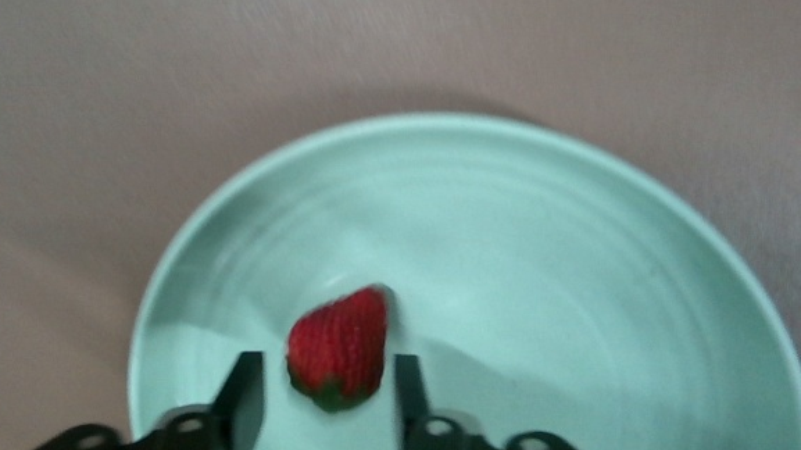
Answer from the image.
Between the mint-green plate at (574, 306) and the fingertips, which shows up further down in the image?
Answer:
In the image, the fingertips appear further down.
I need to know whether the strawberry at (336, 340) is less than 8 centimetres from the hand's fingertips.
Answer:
yes
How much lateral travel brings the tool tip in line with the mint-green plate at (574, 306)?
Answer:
Approximately 7.6 centimetres right.
